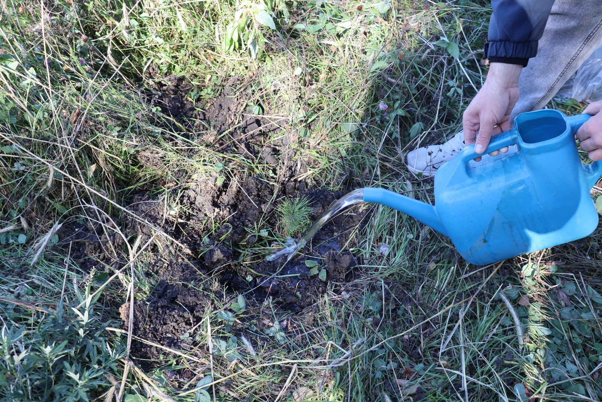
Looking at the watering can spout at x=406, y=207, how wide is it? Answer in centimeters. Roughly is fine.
3 cm
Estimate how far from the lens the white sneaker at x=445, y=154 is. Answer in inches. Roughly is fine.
45 in
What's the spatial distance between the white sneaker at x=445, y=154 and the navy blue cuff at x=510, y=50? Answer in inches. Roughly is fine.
16 in
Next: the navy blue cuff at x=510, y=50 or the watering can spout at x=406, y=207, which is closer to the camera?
the navy blue cuff
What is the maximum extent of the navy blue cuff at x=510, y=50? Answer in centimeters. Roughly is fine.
9 cm
